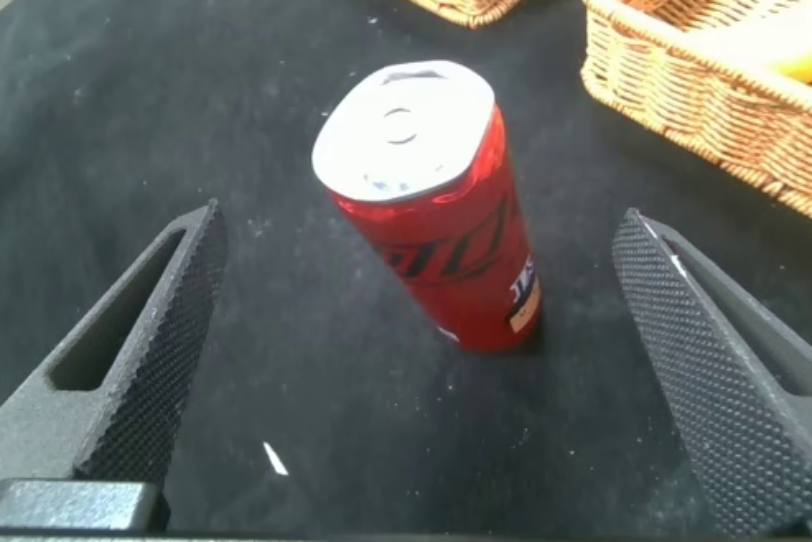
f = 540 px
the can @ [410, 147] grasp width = 5.3 centimetres.
